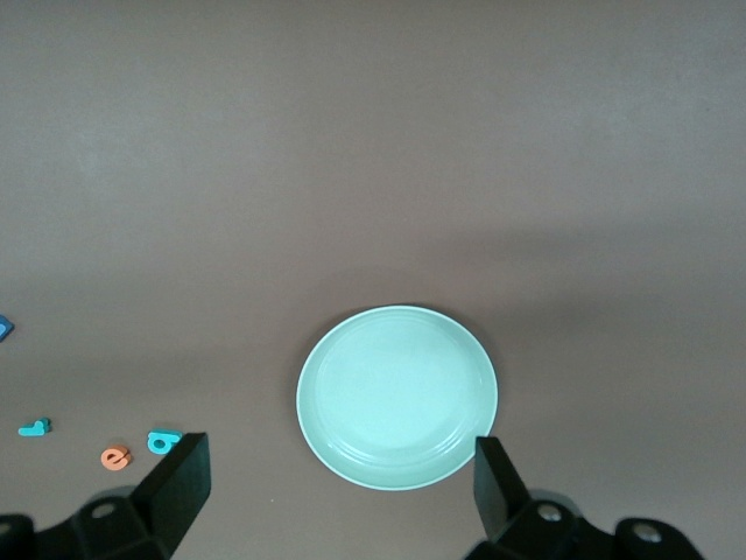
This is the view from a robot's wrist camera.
- Before the grasp: does the plate at [398, 396] fit within a 40 centimeters grip aperture? Format: JSON
- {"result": true}
- Can you tell how far the plate at [398, 396] is from the camera, in centimetres? Format: JSON
- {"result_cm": 46.3}
